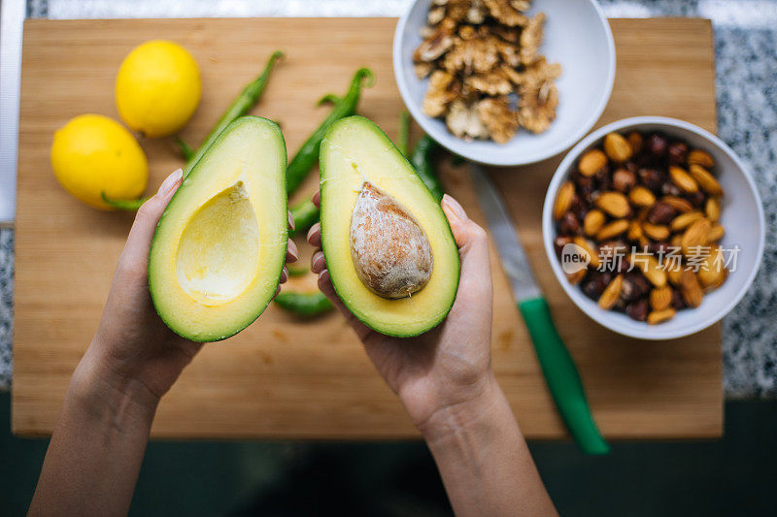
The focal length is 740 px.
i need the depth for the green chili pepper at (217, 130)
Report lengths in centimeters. 49.6 centimeters
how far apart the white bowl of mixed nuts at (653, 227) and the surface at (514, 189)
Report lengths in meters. 0.095 meters
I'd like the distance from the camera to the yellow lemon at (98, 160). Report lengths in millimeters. 455 millimeters
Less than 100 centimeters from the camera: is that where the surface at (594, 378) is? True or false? true
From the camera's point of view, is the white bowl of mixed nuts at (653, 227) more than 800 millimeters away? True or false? false
